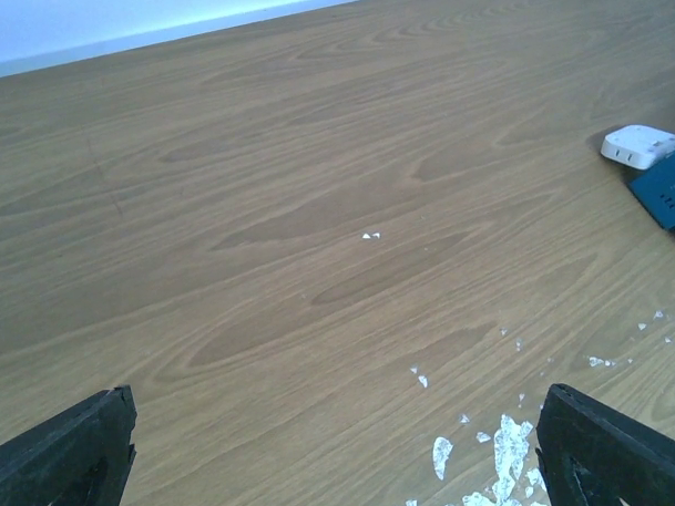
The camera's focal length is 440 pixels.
**From where this photo was taken, how far away is the point at 437,355?**
33.5cm

**Which of the point at 243,66 and the point at 413,442 is at the front, depth-wise?**
The point at 413,442

**More than 40cm between the camera and the point at 205,306? Reply YES or NO.**
NO

**Let me know the depth of the point at 470,439.**
31.4cm

**Please report the distance between the lens and the point at 502,218.**
40.5cm

**Need depth of the point at 398,333 from the camera.**
33.7cm

